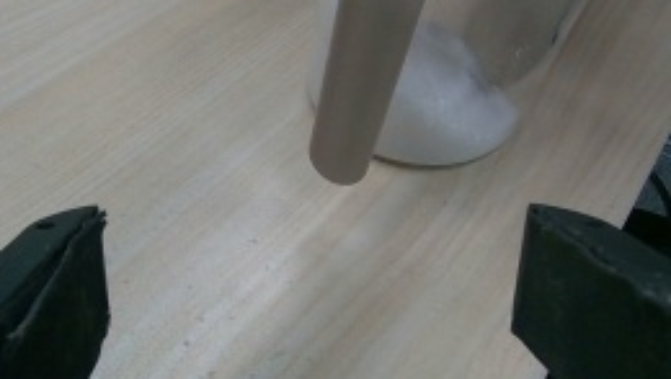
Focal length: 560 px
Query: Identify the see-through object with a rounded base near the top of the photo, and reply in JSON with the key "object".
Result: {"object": "clear container with something white inside"}
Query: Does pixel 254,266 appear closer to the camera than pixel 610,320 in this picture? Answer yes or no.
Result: No.
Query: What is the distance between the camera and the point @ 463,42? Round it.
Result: It's roughly 0.16 m from the lens.
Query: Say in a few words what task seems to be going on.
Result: Possibly reaching to grasp the rod
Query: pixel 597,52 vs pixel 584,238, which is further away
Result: Pixel 597,52, by depth.
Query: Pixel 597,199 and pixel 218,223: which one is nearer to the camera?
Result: I'd say pixel 218,223.
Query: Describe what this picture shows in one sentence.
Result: Two dark gripper fingers are spread apart over a pale wood-grain surface, with a smooth grey-brown rod and a clear, rounded container holding something white near the top.
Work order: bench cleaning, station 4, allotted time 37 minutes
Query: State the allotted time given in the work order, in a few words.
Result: 37 minutes
